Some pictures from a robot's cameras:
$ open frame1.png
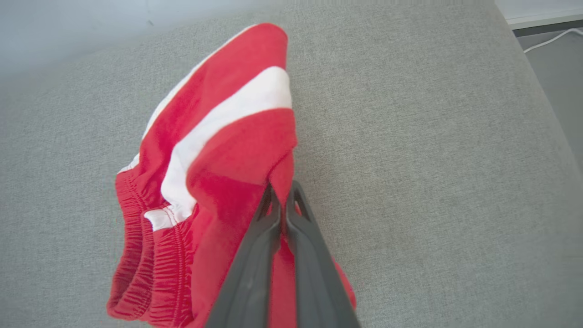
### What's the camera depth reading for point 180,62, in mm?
around 242 millimetres

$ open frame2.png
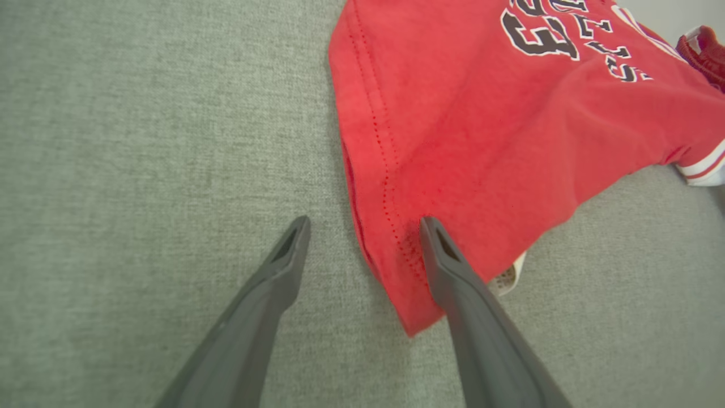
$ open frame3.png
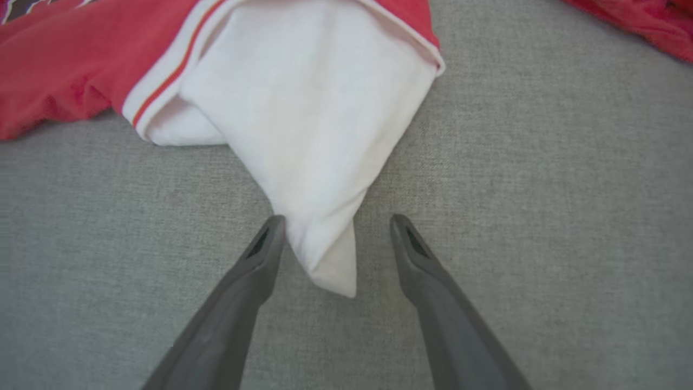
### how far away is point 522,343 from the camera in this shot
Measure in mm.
around 88 millimetres

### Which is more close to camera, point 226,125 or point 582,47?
point 226,125

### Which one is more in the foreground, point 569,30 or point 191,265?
point 191,265

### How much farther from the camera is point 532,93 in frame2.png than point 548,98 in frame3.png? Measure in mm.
35 millimetres

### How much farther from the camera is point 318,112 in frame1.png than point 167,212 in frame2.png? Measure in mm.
125 millimetres

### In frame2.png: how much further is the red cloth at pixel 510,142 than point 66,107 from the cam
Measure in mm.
around 49 millimetres

